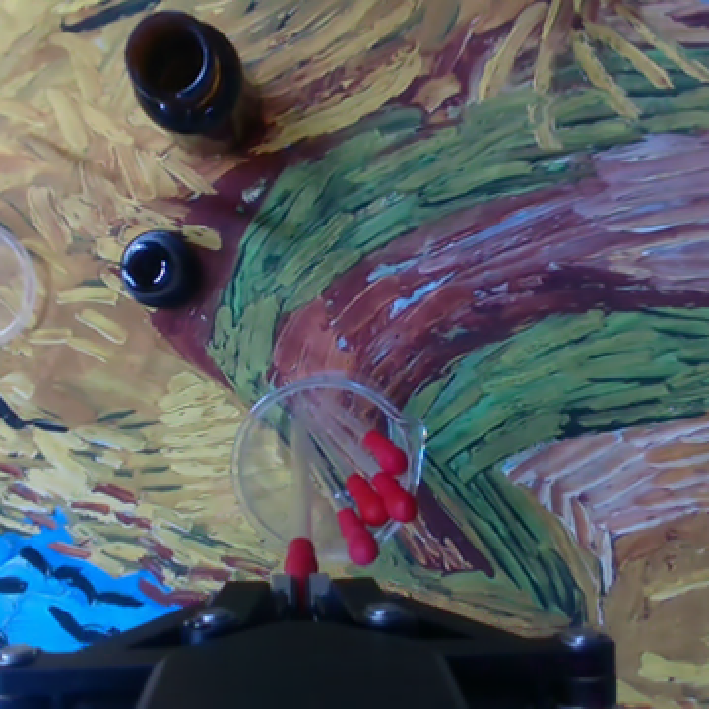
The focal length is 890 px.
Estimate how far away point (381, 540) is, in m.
0.510
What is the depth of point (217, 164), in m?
0.508
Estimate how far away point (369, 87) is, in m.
0.499
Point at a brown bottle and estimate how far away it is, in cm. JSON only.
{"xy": [193, 89], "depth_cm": 40.7}
